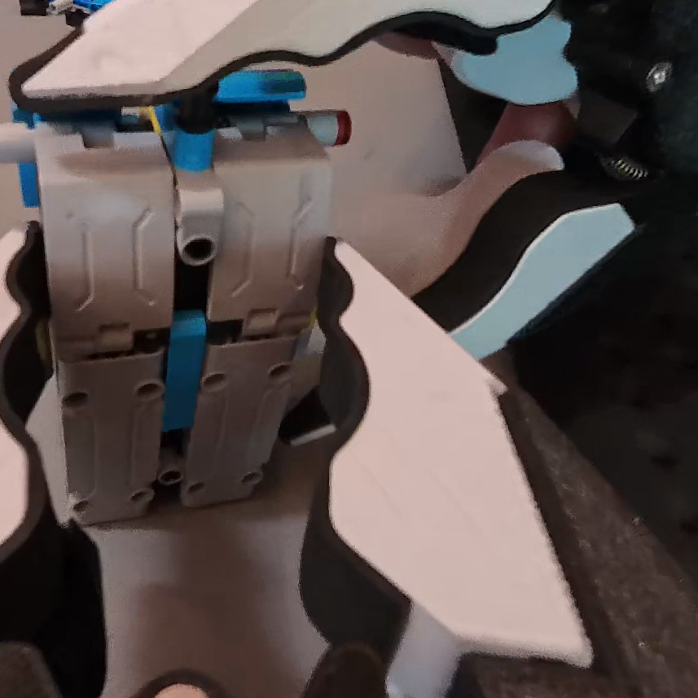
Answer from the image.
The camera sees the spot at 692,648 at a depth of 7.3 cm.
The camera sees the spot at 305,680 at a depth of 17.6 cm.
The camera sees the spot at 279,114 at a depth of 13.2 cm.
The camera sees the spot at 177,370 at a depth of 13.9 cm.
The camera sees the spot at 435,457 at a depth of 8.7 cm.
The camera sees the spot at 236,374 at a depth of 14.7 cm.
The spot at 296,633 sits 18.2 cm from the camera.
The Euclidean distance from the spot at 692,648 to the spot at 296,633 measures 12.8 cm.
